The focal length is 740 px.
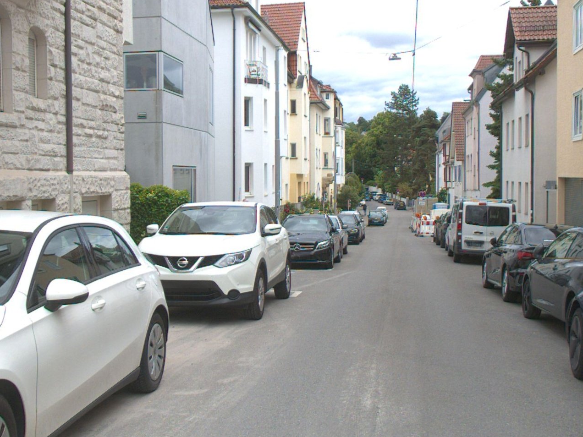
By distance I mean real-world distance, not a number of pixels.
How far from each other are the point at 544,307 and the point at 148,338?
705 cm

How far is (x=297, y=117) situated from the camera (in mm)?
56139

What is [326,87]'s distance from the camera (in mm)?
74372

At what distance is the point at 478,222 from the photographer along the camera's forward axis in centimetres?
2394

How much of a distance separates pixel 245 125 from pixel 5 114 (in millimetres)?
29968

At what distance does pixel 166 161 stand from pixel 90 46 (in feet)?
28.6

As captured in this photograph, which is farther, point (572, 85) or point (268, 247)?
point (572, 85)

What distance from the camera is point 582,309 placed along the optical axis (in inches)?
297

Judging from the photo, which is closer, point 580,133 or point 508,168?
point 580,133

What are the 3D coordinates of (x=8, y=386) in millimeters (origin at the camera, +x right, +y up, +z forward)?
(-1297, -737, 3343)

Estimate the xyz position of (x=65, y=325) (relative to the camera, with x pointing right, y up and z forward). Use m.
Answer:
(-1.28, -0.57, 4.12)

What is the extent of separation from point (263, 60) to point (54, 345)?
39.6 m

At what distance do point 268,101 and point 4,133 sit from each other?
29.2 metres

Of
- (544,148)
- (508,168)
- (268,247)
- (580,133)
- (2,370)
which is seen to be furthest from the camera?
(508,168)

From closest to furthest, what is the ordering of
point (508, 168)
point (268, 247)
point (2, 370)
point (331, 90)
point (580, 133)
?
point (2, 370), point (268, 247), point (580, 133), point (508, 168), point (331, 90)

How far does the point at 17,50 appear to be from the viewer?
36.2 feet

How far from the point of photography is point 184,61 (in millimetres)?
24272

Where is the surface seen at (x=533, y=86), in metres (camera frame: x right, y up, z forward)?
(10.24, 5.35, 32.01)

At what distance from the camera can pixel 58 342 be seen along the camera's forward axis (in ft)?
13.0

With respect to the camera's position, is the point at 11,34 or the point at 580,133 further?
the point at 580,133

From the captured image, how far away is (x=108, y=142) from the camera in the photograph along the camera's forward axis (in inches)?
576

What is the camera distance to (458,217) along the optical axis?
24.3 metres

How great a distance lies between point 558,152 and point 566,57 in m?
3.35
